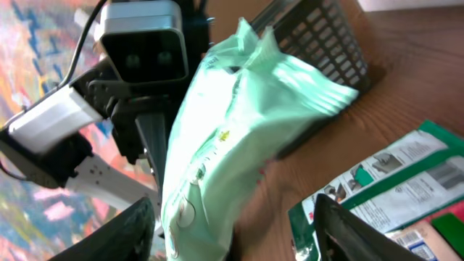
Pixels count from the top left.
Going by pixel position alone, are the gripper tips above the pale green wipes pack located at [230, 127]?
No.

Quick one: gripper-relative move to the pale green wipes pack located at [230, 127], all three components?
Right 0 centimetres, up 4 centimetres, forward 1 centimetre.

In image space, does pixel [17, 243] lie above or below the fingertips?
Pixel [17, 243] appears below the fingertips in the photo.

